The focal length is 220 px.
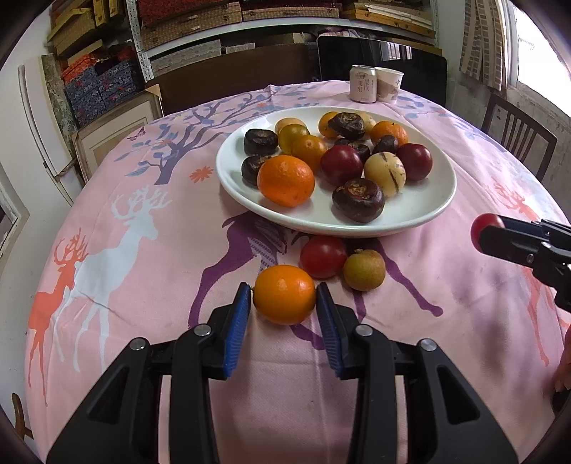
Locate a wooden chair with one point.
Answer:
(517, 139)

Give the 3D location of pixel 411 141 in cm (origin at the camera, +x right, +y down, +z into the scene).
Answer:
(16.9, -12.2, 23.3)

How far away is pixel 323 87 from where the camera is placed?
0.505 meters

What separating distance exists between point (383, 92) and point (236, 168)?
1.410 feet

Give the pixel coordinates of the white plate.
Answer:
(421, 211)

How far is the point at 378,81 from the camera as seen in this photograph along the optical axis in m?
0.384

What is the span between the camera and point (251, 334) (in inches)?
5.08

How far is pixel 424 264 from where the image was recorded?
0.477 feet

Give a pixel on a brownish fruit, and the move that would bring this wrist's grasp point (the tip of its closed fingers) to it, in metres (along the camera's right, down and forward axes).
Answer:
[363, 269], offset (0.050, -0.014, -0.003)

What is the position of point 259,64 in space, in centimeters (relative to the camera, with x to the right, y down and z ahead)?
(-11.6, -88.8, 88.9)

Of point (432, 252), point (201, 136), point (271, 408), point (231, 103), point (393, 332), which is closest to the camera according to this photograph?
point (271, 408)

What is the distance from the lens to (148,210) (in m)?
0.218

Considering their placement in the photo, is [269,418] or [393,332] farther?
[393,332]

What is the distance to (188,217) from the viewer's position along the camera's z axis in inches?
8.05

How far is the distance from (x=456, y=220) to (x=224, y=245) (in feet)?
0.736

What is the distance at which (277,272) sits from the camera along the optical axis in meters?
0.117

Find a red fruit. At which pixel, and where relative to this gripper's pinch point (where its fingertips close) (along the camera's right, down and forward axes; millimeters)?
(323, 255), offset (27, -21, 9)

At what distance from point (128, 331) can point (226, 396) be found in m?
0.091

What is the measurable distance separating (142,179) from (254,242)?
0.228 metres

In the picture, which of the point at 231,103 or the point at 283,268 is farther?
the point at 231,103

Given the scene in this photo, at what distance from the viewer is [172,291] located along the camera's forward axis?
152 mm
